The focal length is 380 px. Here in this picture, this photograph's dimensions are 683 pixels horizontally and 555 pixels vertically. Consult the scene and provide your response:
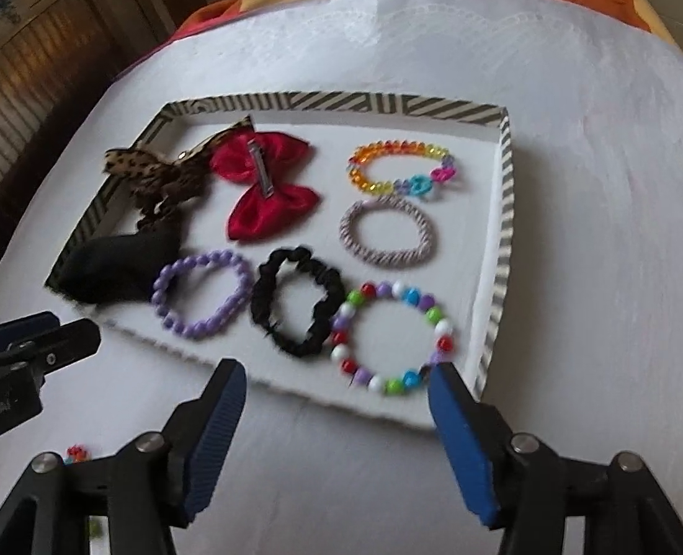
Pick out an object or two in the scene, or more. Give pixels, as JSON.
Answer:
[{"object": "multicolor bead bracelet", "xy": [392, 337]}]

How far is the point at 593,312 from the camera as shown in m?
0.194

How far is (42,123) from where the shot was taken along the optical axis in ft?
1.431

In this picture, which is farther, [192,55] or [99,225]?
[192,55]

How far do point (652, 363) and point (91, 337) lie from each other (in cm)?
31.5

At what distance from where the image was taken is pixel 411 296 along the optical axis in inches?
8.45

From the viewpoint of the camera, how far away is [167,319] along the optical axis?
234 millimetres

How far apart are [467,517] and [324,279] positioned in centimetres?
15.9

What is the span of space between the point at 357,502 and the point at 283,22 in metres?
0.435

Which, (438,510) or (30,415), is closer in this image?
(30,415)

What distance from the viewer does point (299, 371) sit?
0.693 ft

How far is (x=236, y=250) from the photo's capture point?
0.263m

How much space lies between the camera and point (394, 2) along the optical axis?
0.987ft

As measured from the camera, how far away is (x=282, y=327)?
22.7 centimetres

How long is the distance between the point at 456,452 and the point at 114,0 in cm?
81.5

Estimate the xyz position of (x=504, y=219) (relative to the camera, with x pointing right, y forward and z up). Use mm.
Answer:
(97, 210, 34)

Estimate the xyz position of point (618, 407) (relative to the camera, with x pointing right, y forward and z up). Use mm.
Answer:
(158, 165, -74)

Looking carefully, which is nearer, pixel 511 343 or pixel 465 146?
pixel 511 343
